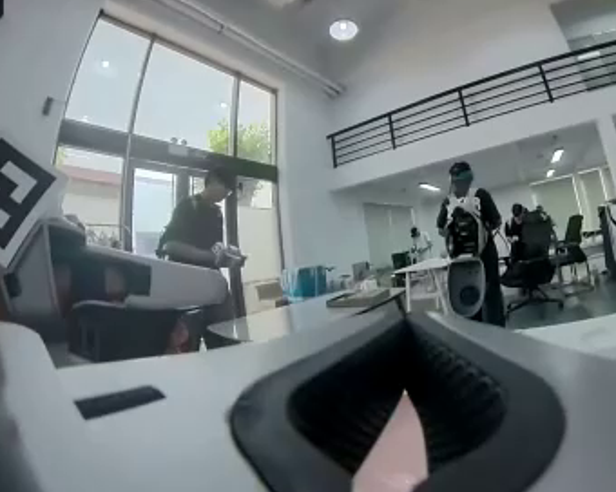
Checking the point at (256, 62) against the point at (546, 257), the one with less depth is the point at (546, 257).
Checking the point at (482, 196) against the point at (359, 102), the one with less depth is the point at (482, 196).
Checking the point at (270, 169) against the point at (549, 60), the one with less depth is the point at (549, 60).
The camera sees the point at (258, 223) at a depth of 16.7ft.
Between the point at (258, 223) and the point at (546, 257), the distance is 14.6ft.
